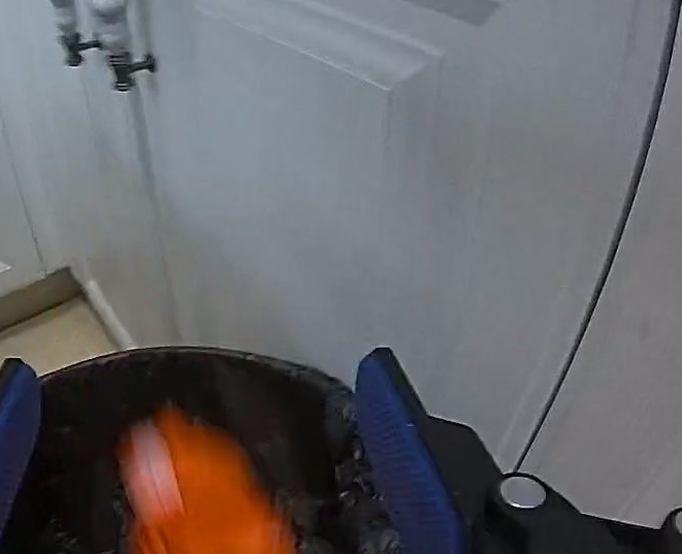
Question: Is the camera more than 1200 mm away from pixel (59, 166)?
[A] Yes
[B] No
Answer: [B] No

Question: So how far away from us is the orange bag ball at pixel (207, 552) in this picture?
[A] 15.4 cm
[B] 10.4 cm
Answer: [A] 15.4 cm

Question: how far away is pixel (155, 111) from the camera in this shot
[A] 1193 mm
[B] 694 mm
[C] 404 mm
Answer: [C] 404 mm

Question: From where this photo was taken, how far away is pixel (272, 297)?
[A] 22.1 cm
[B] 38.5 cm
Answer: [B] 38.5 cm

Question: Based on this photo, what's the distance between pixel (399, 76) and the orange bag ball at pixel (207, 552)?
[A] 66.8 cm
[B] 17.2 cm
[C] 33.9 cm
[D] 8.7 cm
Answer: [B] 17.2 cm

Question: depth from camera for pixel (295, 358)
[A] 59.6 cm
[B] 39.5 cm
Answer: [B] 39.5 cm

